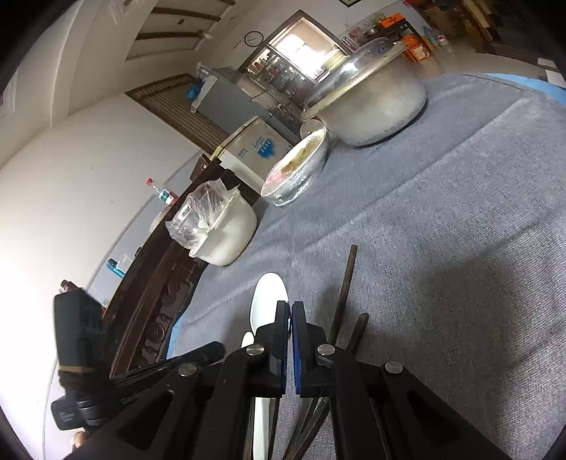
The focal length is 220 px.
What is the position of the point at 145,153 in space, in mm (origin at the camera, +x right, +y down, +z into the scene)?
(-1399, -950, 1665)

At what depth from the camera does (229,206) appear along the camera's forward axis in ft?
1.307

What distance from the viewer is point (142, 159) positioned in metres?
1.624

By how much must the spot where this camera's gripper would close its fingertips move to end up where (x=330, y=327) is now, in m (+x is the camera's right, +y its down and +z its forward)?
(0.033, 0.024, 0.029)

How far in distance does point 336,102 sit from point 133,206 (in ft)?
5.926

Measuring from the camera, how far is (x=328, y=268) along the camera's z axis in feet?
0.669

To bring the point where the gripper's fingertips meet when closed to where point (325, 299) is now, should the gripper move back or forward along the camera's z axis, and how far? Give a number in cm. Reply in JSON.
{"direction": "forward", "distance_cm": 5.3}

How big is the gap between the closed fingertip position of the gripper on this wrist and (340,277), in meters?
0.071

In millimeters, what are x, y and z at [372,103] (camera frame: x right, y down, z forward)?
(106, -180, 208)

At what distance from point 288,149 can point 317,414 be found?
2.476 meters

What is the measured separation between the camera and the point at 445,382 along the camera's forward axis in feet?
0.236

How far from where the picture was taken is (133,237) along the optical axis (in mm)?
1363

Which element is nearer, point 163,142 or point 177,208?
point 177,208

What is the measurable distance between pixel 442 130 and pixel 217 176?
0.810 meters

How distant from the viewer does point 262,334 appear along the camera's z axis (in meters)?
0.098

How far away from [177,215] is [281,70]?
4.413 metres

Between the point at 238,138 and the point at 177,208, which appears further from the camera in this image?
the point at 238,138

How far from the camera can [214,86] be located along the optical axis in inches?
81.91

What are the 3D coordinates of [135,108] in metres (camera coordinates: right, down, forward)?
(-1.799, -1.680, 1.705)

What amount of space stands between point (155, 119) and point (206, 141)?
747 mm

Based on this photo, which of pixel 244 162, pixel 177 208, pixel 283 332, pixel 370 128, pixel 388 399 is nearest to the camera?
pixel 388 399

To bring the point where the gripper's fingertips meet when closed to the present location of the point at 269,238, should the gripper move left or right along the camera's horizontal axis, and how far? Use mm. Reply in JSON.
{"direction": "left", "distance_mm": 30}

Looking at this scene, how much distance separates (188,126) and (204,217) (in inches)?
101.38

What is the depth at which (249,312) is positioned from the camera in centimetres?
26.8

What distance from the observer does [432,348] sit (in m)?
0.091

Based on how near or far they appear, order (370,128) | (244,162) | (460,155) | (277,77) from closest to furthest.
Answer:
(460,155) < (370,128) < (244,162) < (277,77)

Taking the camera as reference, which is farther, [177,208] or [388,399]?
[177,208]
